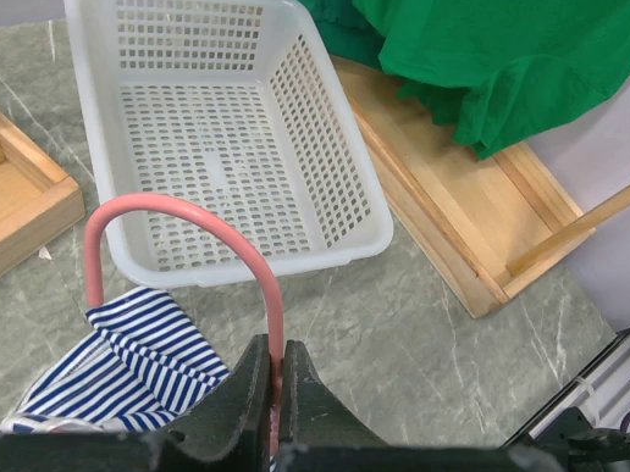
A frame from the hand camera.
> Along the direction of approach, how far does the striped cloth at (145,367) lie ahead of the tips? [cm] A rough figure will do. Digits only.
14
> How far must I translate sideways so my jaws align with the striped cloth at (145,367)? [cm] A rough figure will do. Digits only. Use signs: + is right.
-14
